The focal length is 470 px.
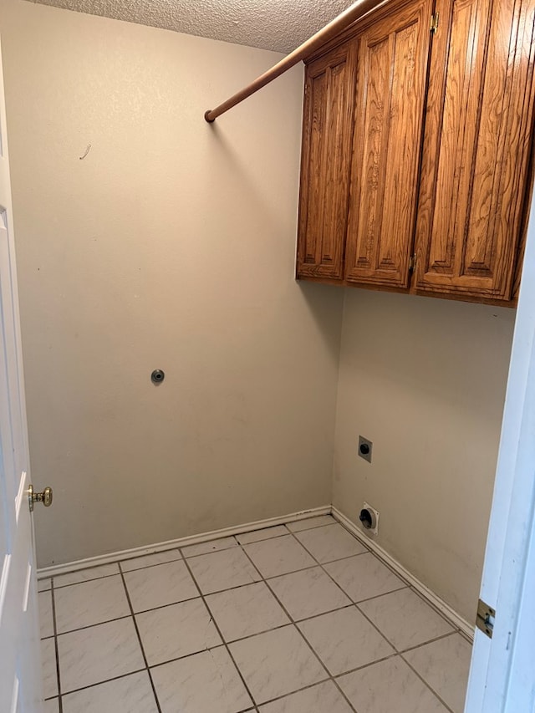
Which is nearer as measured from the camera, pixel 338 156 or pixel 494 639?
pixel 494 639

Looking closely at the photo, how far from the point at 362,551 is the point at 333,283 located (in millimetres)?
1349

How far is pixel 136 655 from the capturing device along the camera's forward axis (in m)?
1.70

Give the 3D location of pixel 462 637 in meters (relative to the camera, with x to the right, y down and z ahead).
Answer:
(0.76, 1.09, 1.82)

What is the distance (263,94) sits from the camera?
83.5 inches

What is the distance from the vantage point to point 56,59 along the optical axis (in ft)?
5.82

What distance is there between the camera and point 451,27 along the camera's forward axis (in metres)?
1.40

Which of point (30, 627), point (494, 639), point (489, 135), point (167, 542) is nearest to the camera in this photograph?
point (494, 639)

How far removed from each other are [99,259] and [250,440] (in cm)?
115

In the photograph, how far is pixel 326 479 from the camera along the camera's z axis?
2678 millimetres

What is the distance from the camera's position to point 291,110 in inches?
86.2

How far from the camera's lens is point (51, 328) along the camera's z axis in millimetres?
1952

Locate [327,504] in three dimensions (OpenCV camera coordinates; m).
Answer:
(0.35, 0.86, 2.71)

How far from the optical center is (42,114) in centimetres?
179

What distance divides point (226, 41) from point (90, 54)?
1.89ft

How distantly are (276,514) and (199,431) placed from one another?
0.68 m

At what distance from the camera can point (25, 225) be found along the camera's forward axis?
1.84 m

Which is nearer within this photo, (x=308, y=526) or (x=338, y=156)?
(x=338, y=156)

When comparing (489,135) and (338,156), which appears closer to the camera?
(489,135)

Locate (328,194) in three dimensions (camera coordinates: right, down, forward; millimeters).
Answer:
(267, -713, 2053)

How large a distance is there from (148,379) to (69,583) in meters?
0.96

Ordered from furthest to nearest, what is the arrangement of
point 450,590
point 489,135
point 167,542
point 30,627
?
point 167,542 > point 450,590 > point 489,135 > point 30,627

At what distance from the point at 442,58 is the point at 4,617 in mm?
1795
